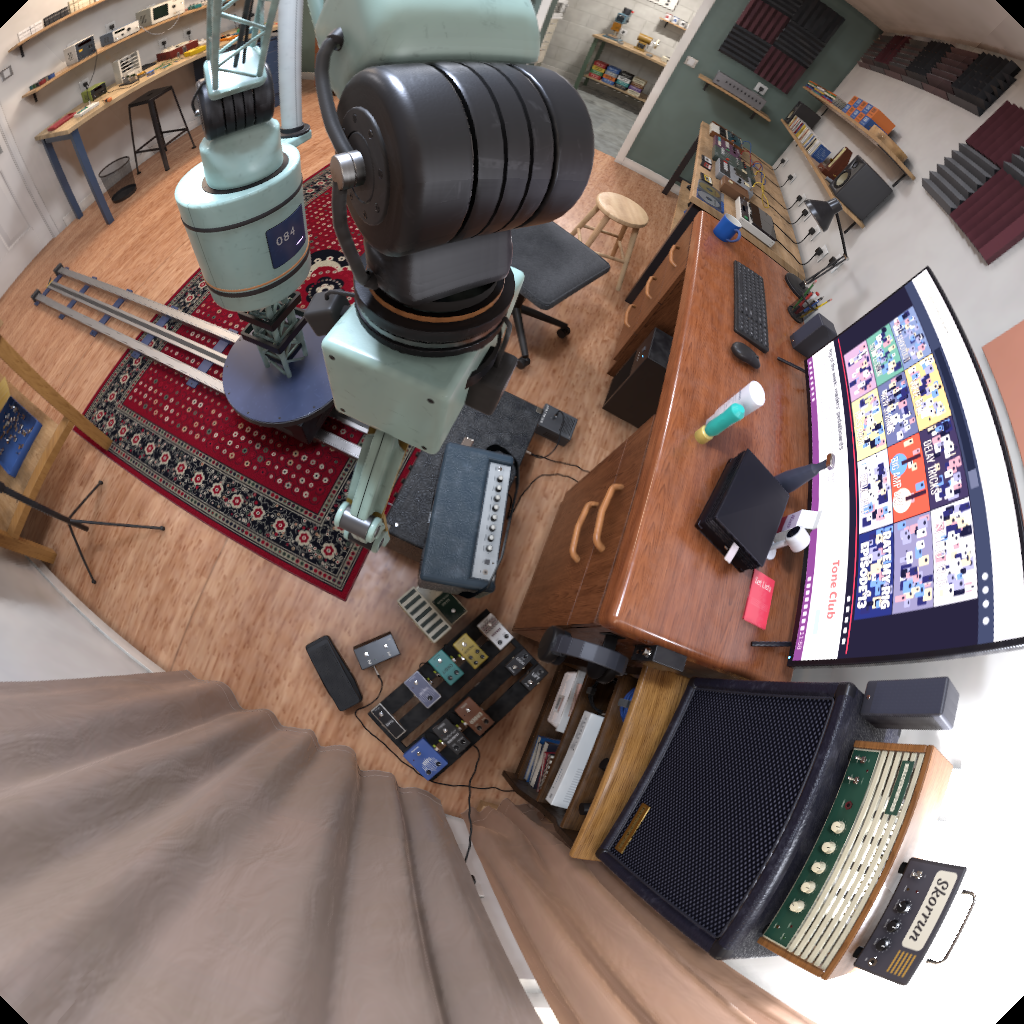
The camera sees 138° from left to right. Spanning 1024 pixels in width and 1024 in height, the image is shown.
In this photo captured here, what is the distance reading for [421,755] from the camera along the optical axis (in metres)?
1.173

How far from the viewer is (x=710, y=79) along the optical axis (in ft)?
5.554

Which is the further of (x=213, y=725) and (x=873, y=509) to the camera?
(x=213, y=725)

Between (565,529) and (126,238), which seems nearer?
(565,529)

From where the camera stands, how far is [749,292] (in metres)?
1.147

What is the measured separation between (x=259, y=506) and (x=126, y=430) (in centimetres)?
79.6

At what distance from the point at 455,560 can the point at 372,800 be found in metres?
0.723

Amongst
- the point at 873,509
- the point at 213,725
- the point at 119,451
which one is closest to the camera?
the point at 873,509

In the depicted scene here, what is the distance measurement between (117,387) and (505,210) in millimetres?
2160

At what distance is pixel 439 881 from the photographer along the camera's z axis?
0.609 meters

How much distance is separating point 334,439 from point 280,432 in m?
0.235

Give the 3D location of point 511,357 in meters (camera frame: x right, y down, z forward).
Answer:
(0.000, -0.101, 0.266)

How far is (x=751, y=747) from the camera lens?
23.33 inches

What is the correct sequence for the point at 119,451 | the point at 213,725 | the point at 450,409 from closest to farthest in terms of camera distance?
the point at 450,409, the point at 213,725, the point at 119,451

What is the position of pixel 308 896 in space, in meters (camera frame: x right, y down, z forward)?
(-0.281, 0.532, 0.366)

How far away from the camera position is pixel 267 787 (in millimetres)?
650

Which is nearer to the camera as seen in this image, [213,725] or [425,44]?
[425,44]

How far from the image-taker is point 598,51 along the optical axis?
296.4 centimetres

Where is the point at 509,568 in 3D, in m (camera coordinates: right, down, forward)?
(-0.009, 0.204, 1.524)

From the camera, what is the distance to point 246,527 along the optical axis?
1311mm

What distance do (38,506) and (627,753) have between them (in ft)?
5.830

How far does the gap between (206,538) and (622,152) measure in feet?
13.104

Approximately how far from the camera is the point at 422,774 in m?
1.149
